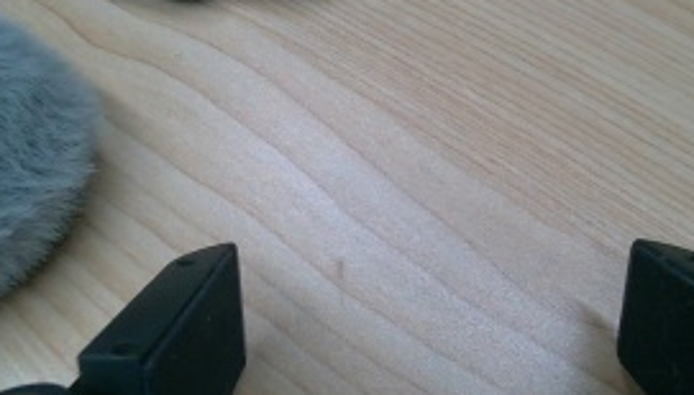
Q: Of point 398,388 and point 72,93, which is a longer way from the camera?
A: point 72,93
